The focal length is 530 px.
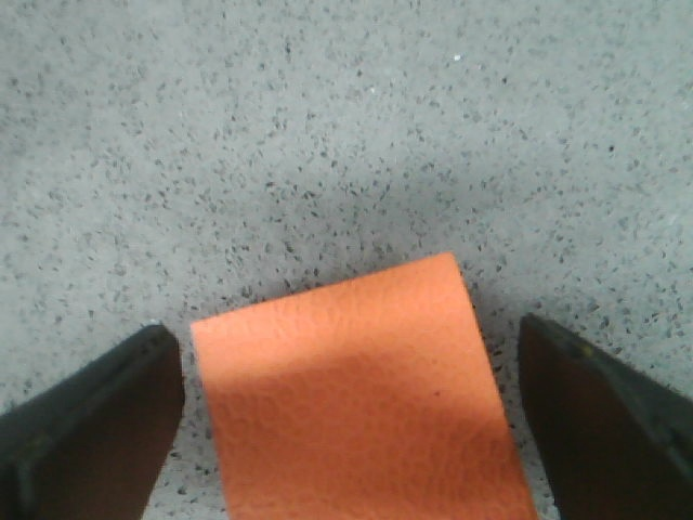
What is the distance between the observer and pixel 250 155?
7.58 inches

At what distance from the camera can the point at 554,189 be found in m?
0.189

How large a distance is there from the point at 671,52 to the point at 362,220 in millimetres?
138

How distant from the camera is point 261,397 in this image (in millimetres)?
107

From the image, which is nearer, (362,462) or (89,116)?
(362,462)

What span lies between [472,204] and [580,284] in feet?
0.146

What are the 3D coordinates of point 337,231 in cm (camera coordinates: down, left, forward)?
(-0.2, 0.4, 18.4)

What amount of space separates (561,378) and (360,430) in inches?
1.55

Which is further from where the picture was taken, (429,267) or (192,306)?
(192,306)

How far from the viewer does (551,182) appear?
19.0cm

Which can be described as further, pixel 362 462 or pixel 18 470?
pixel 362 462

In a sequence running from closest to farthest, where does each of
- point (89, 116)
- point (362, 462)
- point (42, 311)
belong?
point (362, 462)
point (42, 311)
point (89, 116)

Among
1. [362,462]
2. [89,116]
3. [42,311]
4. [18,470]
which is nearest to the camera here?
[18,470]

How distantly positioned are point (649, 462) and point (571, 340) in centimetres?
2.6

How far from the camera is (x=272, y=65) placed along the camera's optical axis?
0.670ft

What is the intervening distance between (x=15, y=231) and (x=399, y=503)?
0.514 ft

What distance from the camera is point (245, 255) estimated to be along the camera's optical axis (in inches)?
7.14

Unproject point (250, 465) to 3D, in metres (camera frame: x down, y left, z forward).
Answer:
(0.044, 0.019, 0.104)

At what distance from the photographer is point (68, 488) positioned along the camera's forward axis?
0.070 meters

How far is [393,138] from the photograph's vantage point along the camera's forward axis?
0.640 feet

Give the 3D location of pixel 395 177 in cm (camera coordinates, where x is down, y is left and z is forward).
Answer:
(-2.1, -1.7, 19.0)

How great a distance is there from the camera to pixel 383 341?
0.111 m
